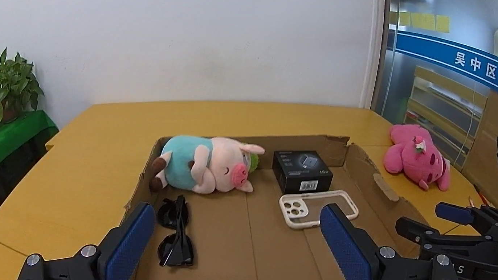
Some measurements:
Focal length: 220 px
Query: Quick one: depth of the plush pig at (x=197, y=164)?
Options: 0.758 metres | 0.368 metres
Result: 0.368 metres
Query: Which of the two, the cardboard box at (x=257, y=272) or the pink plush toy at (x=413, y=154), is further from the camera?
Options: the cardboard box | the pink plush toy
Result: the pink plush toy
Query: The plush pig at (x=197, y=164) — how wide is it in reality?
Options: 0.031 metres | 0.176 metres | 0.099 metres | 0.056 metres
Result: 0.099 metres
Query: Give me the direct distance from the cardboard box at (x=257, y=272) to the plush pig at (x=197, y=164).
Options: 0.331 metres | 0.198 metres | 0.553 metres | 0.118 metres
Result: 0.198 metres
